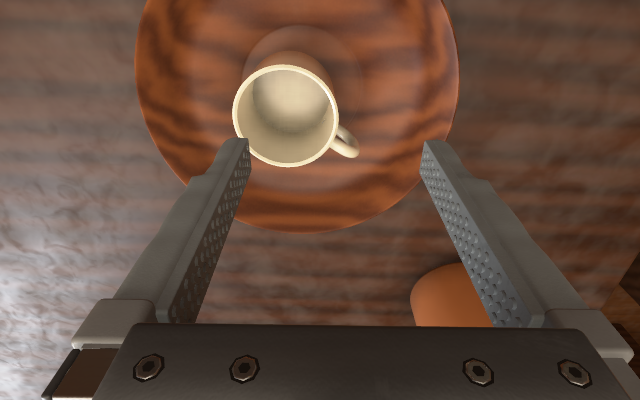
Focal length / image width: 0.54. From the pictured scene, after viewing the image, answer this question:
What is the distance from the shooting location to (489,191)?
12.3 centimetres

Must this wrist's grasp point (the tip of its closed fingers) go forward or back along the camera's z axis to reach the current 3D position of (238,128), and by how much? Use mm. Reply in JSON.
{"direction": "forward", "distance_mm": 136}

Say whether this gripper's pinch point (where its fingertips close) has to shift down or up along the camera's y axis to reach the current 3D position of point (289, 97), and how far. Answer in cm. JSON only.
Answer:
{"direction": "up", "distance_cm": 8.3}

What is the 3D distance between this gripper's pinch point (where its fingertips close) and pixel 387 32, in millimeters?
209

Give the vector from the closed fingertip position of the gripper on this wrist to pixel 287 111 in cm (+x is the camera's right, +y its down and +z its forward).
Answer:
(-4.1, -7.1, 19.9)

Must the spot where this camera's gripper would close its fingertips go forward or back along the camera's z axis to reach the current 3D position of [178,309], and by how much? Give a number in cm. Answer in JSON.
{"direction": "back", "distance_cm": 8.4}

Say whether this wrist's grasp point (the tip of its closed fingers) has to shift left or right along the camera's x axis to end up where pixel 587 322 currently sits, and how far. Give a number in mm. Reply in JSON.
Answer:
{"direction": "right", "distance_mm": 49}

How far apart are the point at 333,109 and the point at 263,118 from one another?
0.104 metres

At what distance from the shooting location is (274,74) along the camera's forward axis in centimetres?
34.6

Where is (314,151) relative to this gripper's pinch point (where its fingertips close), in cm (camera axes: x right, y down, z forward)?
(-1.3, -2.3, 15.7)

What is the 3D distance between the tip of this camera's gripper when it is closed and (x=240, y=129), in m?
0.164

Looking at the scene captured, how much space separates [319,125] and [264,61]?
0.274 feet

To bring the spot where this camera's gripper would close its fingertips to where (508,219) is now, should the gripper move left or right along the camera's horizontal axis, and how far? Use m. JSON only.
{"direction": "right", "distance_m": 0.050}

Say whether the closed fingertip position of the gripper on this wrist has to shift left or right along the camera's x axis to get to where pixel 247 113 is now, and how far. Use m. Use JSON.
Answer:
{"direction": "left", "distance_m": 0.076}

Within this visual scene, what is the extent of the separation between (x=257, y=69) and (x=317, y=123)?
101mm

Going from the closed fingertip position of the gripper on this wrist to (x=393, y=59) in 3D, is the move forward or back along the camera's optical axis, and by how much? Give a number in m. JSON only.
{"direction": "forward", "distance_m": 0.167}

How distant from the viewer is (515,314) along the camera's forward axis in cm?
8.5

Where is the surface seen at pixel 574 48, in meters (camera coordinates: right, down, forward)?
(0.250, -0.149, 0.346)

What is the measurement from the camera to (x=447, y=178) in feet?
0.433

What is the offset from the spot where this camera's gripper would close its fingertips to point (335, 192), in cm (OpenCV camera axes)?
(1.0, 1.3, 23.6)
